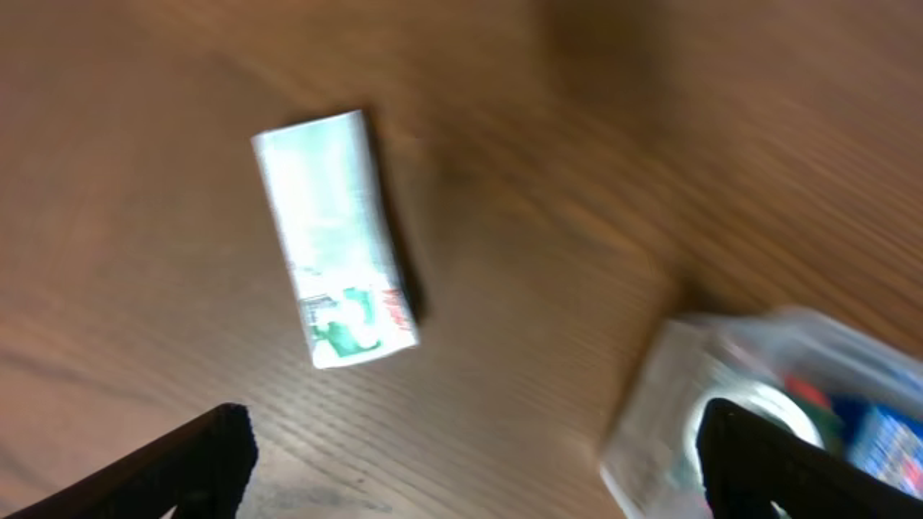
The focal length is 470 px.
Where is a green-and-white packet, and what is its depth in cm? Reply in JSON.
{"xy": [312, 153], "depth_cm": 22.4}
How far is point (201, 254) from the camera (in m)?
0.25
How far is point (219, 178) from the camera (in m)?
0.25
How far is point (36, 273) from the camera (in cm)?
24.6
